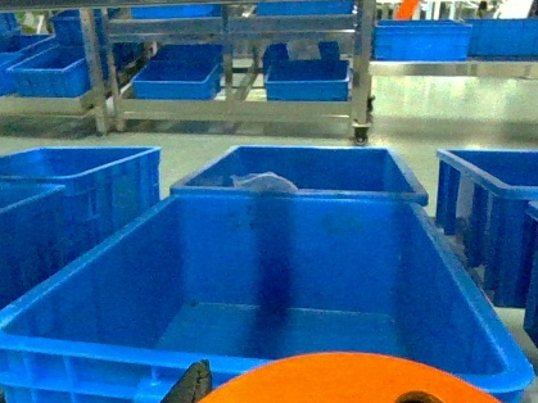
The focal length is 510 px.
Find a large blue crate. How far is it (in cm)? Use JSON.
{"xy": [370, 173], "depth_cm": 107.5}
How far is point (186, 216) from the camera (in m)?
0.690
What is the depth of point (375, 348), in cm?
61.8
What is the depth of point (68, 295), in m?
0.403
